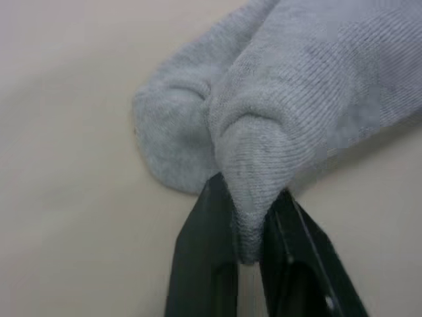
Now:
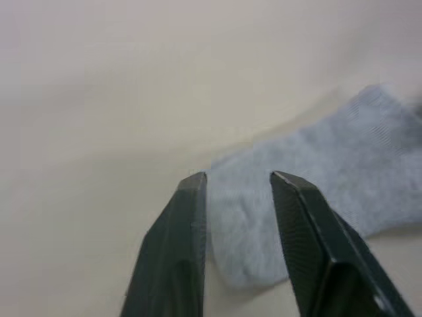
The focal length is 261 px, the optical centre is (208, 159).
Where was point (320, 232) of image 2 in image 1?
on the gripper
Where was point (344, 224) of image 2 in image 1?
on the gripper
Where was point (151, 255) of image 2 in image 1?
on the gripper
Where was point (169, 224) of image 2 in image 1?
on the gripper
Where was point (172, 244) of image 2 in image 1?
on the gripper
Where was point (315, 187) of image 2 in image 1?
on the gripper
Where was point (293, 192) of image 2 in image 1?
on the gripper
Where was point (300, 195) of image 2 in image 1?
on the gripper
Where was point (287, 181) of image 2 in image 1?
on the gripper
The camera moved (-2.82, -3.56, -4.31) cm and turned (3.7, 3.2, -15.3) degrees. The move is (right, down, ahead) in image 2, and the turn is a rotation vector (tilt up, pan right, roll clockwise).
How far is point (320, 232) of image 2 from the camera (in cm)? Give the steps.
Match in image 1: it moves with the camera, so can't triangulate
Depth ≈ 6.1 cm
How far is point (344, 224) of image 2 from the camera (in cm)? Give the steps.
Match in image 1: it moves with the camera, so can't triangulate
Depth ≈ 6.4 cm
